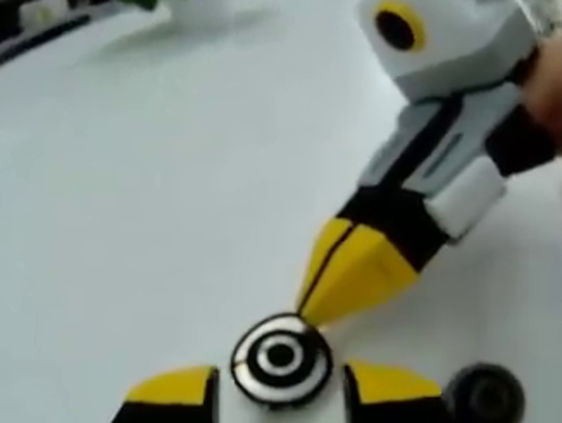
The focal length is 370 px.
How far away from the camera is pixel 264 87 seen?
0.42 metres

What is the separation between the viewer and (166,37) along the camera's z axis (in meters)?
0.67

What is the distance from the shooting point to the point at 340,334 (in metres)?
0.18

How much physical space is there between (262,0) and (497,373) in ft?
3.51

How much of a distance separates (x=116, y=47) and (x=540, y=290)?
80.0 centimetres

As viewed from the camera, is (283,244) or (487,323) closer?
(487,323)

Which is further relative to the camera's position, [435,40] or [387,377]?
[435,40]

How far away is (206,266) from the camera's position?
220 millimetres

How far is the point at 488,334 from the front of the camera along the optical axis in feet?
0.56

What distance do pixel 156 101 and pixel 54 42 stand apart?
0.78 metres

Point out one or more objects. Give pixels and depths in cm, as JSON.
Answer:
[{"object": "small metal wheel", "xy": [283, 361], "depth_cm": 15.1}]

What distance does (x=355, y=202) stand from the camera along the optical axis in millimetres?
175

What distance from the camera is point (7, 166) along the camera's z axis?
1.073 feet

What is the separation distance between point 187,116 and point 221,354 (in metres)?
0.27

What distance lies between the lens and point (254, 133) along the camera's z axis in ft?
1.11

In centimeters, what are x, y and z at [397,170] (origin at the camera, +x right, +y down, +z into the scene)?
(5.6, -2.0, 16.9)

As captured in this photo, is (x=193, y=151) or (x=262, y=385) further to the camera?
(x=193, y=151)

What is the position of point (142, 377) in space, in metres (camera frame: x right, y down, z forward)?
(-0.070, 0.085, 0.164)
